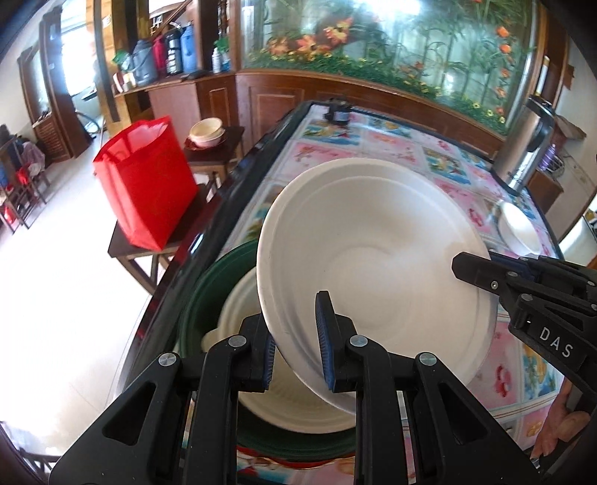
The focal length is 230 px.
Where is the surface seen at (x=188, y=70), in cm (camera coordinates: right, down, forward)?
(-68.7, -111.2, 104.1)

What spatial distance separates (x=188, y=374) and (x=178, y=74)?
174.1 cm

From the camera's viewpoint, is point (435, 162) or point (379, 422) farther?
point (435, 162)

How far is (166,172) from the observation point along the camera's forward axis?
0.481 meters

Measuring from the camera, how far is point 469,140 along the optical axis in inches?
39.28

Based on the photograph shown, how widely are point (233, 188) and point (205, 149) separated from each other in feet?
2.321

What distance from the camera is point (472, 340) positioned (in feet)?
0.337

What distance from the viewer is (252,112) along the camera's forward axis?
1253 mm

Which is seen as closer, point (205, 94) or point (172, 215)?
point (172, 215)

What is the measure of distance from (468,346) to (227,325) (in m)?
0.160

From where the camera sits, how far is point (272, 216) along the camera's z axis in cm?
11.3

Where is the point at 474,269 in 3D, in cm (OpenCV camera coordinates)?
(11.5, 1.6, 11.4)

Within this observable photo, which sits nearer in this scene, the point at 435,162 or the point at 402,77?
the point at 435,162

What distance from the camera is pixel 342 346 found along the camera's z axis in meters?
0.078

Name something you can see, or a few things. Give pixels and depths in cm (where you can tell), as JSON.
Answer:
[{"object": "steel kettle", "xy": [526, 146]}, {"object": "cream bowl", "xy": [207, 131], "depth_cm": 85.8}, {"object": "red bag", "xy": [146, 183], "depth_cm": 43.0}, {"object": "wooden stool", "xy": [123, 248], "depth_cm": 57.5}, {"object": "dark green basin", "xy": [202, 295]}]

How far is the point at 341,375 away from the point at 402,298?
0.106 meters

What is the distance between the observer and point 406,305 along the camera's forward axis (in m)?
0.149

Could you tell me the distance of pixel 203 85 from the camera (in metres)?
1.016
